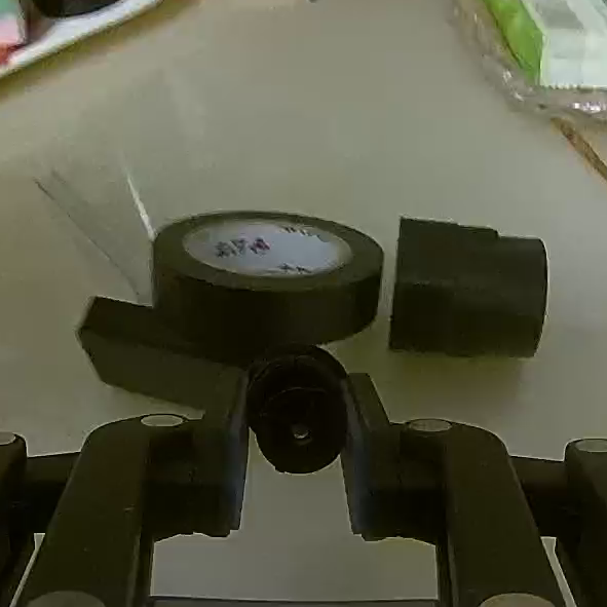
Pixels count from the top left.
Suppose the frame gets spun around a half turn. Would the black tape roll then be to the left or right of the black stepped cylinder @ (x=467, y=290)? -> right
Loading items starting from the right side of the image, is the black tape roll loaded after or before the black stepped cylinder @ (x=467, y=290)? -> after
